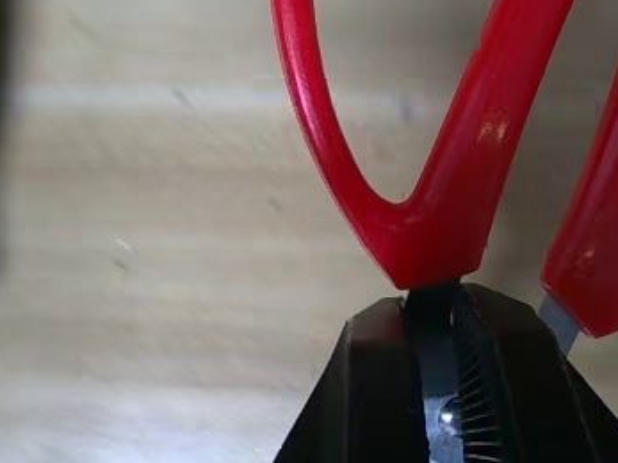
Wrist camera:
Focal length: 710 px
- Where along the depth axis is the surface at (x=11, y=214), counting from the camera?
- ~15 centimeters
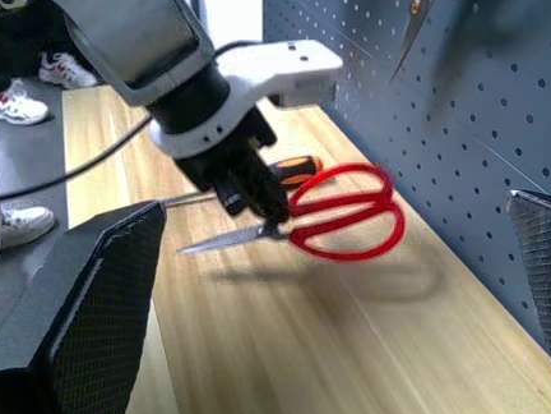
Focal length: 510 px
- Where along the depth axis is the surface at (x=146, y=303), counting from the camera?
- ~9 centimeters
